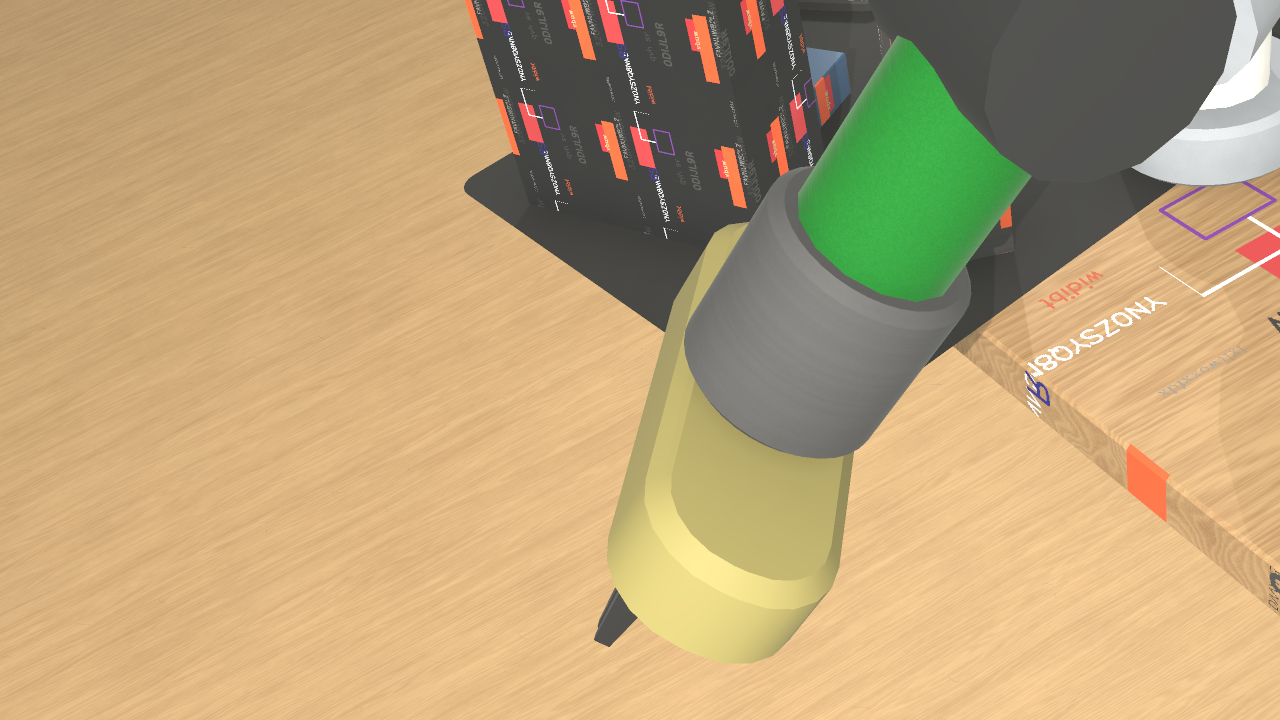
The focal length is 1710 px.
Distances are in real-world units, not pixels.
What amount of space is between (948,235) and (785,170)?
50.2 cm

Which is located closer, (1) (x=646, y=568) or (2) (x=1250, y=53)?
(1) (x=646, y=568)

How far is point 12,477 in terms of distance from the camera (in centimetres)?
204.7

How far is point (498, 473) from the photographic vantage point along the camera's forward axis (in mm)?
1870

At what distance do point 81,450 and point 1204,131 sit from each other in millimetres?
1564

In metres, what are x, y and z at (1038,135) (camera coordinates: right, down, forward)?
(0.079, -0.045, 0.340)

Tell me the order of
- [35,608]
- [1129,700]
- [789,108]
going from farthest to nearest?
1. [35,608]
2. [1129,700]
3. [789,108]

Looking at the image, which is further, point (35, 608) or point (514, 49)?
point (35, 608)

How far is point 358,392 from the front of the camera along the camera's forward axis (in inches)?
79.80

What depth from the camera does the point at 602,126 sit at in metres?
0.888

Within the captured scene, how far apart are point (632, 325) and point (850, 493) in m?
0.396

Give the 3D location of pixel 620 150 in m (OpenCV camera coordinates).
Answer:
(-0.010, -0.110, 0.893)

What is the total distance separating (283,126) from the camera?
8.309ft

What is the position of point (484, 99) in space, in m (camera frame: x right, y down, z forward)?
(-0.225, -0.377, 2.467)

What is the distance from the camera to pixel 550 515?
180.4cm

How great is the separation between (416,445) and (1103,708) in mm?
822

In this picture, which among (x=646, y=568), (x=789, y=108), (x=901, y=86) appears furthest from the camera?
(x=789, y=108)

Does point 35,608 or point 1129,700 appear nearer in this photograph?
point 1129,700

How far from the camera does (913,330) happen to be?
388mm

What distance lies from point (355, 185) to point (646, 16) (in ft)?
5.268

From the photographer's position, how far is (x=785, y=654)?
160.0cm

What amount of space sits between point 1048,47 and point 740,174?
1.719 ft

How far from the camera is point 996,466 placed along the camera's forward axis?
1.720 metres
